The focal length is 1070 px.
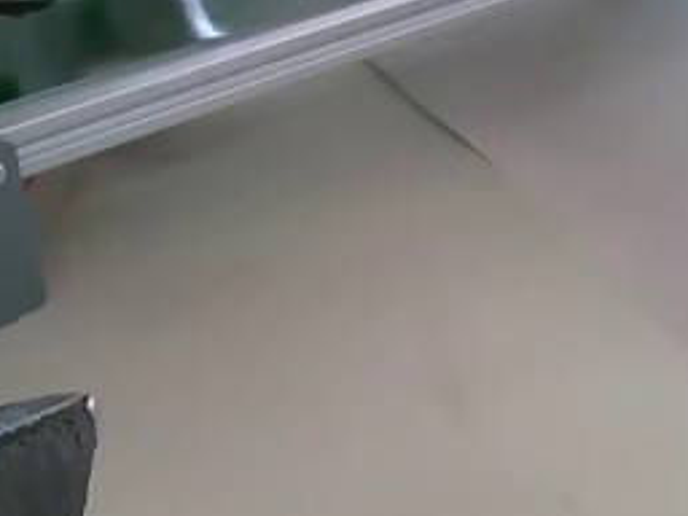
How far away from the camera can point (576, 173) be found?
43.5 cm

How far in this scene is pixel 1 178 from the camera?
0.308 meters

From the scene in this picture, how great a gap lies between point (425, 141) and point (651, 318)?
128mm

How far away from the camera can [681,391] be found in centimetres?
33.7

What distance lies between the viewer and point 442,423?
0.322 meters

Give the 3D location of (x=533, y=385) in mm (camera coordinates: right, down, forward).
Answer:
(61, 41, 337)

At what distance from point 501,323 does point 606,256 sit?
59mm

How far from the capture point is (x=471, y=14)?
40.6cm

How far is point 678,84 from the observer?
0.495 metres

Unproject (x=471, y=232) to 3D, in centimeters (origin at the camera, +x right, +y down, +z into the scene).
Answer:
(4.8, -0.9, 40.0)

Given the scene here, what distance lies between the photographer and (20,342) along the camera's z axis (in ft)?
1.117

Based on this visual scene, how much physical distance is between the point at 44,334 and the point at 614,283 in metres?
0.197

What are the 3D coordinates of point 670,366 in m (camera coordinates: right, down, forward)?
(0.108, 0.036, 0.347)

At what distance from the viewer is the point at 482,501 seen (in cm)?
29.7

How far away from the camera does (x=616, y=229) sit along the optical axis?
406 millimetres
